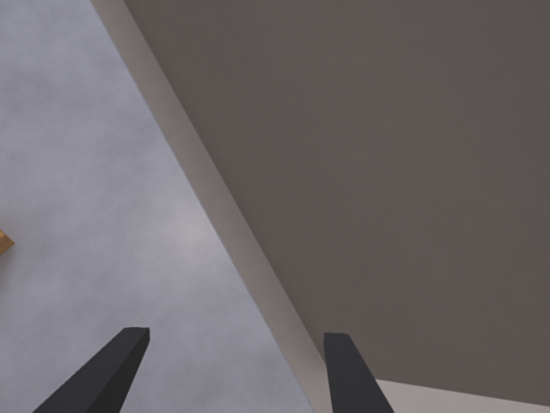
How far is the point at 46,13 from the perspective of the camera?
423mm

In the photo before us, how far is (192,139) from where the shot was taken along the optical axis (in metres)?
1.25

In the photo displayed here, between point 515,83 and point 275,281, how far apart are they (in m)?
0.88

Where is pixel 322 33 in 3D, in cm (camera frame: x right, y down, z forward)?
(7.0, -25.5, 63.1)

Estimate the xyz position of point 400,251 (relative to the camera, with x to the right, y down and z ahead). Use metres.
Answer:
(0.204, 0.073, 0.696)

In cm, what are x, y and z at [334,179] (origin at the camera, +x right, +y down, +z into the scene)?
(10.7, -4.8, 76.6)

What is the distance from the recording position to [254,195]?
1.10 meters

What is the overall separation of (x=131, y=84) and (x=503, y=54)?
0.37m

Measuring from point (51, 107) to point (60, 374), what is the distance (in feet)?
0.78

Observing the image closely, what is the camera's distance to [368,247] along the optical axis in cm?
76.9

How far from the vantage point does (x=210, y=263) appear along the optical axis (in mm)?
404

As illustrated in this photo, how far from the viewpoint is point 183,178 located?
41.9cm

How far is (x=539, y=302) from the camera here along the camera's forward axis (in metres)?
0.52

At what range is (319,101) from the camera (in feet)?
2.32

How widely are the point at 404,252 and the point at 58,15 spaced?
566mm

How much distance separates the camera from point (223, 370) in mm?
380

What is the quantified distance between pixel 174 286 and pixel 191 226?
5.9cm

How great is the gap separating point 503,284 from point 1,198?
0.57 meters
